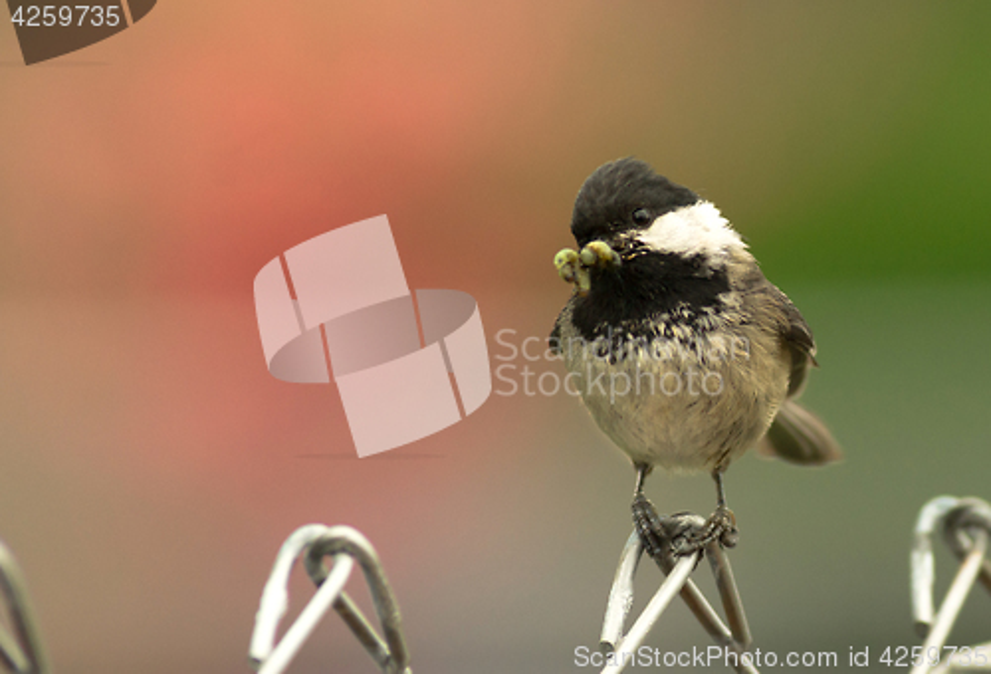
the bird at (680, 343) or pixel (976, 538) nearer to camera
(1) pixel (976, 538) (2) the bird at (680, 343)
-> 1
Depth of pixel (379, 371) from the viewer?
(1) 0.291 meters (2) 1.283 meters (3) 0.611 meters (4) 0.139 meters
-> 1
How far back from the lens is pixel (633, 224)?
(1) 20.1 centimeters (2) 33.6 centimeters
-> 1
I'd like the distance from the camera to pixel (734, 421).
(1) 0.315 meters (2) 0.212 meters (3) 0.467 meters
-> 2
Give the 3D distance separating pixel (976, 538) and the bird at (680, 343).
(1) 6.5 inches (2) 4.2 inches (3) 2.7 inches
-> 3
